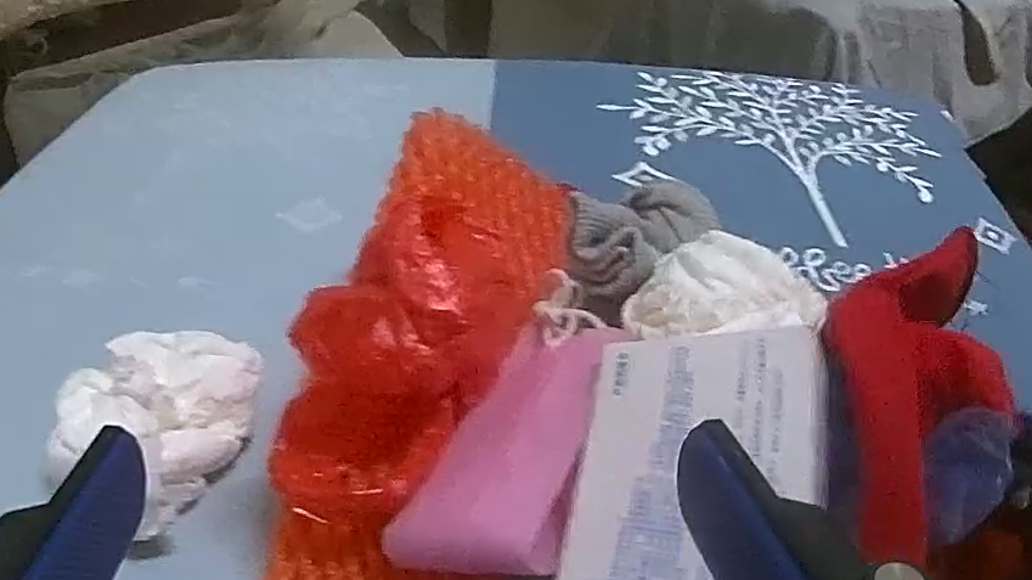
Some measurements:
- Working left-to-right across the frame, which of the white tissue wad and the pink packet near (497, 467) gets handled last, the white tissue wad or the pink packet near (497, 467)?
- the pink packet
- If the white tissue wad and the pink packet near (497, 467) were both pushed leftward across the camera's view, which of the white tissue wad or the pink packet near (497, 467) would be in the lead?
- the white tissue wad
